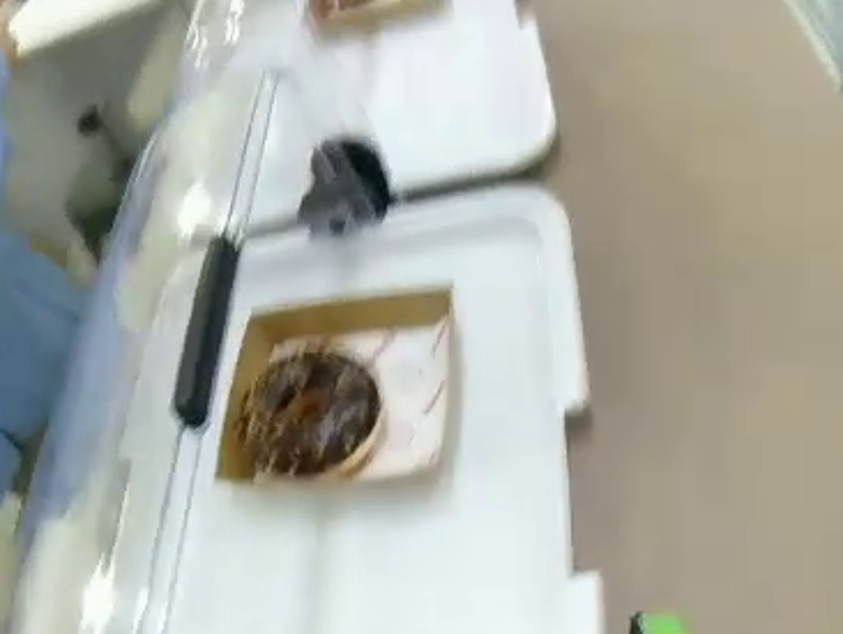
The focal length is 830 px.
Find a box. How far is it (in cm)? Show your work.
Position in the image: (399, 335)
Edges: (231, 385), (452, 385)
Size in pixels = 452 - 231 = 221 px
Physical size ≈ 14.6 cm
Depth = focal length * physical size / size in pixels = 830 * 14.6 / 221 = 54.8 cm
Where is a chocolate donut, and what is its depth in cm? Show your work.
Position in the image: (312, 409)
Edges: (240, 412), (381, 412)
Size in pixels = 381 - 240 = 141 px
Physical size ≈ 9.0 cm
Depth = focal length * physical size / size in pixels = 830 * 9.0 / 141 = 53.0 cm
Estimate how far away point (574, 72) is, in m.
0.641
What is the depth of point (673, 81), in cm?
59.6
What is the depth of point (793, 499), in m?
0.401
